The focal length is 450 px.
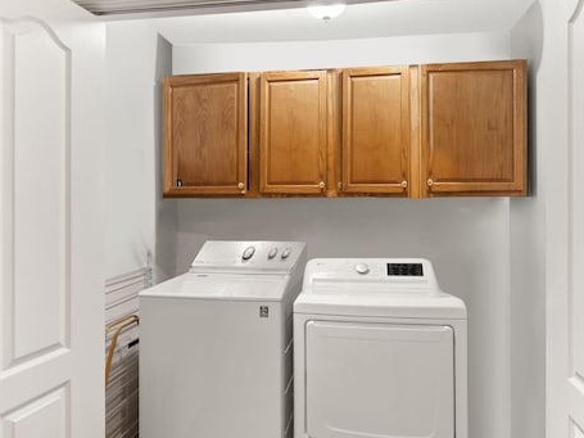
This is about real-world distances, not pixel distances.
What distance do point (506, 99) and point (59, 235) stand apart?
2071 millimetres

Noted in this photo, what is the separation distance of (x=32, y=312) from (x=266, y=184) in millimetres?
1446

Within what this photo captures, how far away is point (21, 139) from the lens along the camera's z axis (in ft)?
3.99

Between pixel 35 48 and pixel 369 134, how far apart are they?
5.21 feet

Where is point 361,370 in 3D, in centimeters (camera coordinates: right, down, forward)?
(30, 64, 190)

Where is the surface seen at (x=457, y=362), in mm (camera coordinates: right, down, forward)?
(684, 592, 1834)

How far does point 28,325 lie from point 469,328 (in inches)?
91.3

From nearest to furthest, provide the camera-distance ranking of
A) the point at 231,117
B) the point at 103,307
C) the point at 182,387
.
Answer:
the point at 103,307, the point at 182,387, the point at 231,117

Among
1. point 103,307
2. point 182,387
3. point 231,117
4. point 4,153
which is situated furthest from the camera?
point 231,117

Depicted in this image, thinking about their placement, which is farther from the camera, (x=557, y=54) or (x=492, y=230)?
(x=492, y=230)

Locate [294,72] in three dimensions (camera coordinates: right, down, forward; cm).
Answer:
(2, -81, 245)

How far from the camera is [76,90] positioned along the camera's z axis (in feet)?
4.73

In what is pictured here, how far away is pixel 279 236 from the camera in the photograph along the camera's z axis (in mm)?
2906

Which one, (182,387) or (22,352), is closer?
(22,352)

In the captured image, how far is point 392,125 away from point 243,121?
0.82 metres

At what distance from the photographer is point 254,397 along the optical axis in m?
2.05

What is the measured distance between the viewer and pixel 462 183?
7.47 ft

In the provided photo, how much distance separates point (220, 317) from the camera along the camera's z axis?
2079mm

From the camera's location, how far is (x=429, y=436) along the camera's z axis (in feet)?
6.04

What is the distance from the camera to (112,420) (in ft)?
7.50

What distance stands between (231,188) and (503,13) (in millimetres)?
1760

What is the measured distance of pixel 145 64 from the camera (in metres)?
2.60

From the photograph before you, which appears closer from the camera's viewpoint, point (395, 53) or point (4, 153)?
point (4, 153)
